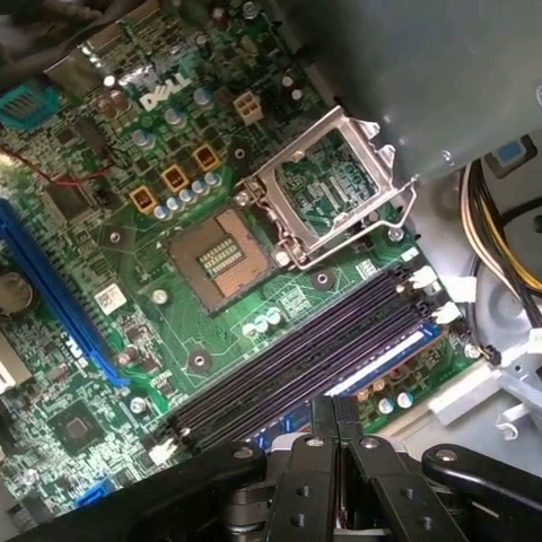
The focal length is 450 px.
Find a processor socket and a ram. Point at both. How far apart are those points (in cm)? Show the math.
Processor socket: at (223, 253), depth ~ 22.3 cm
Ram: at (391, 353), depth ~ 20.5 cm
Gap in the image plane ~ 9.3 cm
Depth gap = 22.3 - 20.5 = 1.8 cm
Total distance = sqrt(gap in the image plane**2 + depth gap**2) = sqrt(9.3**2 + 1.8**2) = 9.5 cm
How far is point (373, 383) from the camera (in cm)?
19.9
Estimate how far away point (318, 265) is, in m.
0.225
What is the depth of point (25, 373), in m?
0.220
